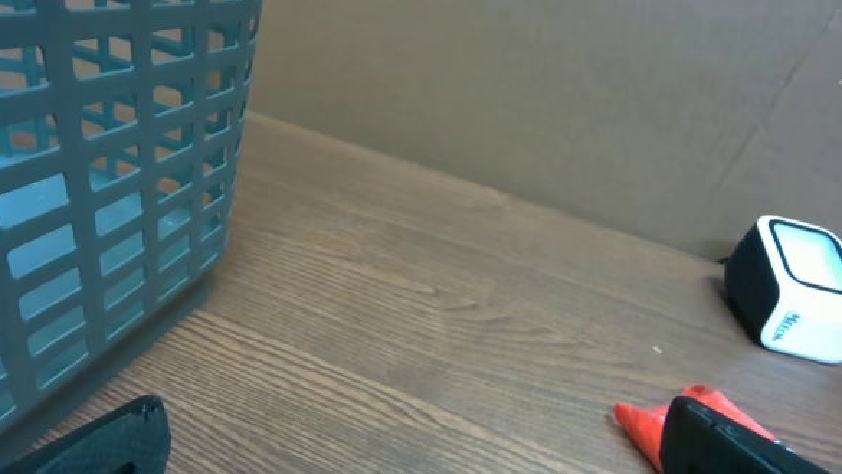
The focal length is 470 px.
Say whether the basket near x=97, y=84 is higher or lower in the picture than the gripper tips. higher
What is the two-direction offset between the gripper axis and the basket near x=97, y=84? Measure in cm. left by 12cm; up by 5cm
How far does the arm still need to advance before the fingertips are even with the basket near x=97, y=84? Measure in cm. 11cm
